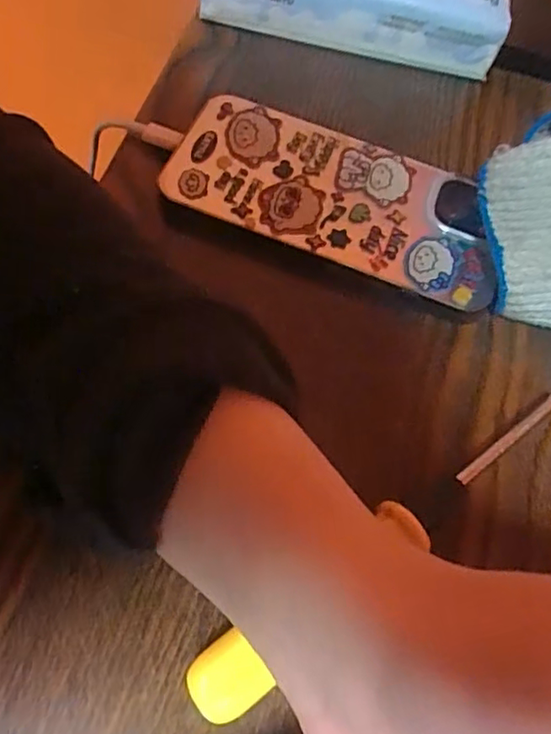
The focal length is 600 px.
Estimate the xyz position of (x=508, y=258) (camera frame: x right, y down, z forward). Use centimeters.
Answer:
(8.6, -4.0, 22.7)

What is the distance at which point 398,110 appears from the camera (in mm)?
307

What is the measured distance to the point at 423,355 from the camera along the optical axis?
234mm

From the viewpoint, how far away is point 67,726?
167mm

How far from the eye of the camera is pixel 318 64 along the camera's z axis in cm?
30.1

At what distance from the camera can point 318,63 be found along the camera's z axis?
30.2 cm

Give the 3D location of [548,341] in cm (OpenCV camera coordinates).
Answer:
(11.0, -1.1, 24.8)

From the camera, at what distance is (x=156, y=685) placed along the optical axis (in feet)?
0.57

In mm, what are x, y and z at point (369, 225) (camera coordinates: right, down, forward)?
(39, -58, 249)

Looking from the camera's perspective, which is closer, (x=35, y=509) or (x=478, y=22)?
(x=35, y=509)

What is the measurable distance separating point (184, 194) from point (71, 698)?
18.1 cm

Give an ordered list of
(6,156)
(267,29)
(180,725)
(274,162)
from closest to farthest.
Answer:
(180,725)
(6,156)
(274,162)
(267,29)

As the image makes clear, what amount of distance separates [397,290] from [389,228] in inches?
1.10

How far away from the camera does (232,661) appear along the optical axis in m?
0.16

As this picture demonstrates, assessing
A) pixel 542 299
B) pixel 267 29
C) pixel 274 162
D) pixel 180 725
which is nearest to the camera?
pixel 180 725

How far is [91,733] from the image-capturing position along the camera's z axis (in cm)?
16.7

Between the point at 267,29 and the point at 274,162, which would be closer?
the point at 274,162

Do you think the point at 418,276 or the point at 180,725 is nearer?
the point at 180,725

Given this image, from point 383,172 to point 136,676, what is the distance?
212mm

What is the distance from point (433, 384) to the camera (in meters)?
0.23

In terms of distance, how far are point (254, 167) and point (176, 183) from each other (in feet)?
0.11

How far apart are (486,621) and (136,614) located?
0.357 feet

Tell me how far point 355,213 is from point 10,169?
0.13m
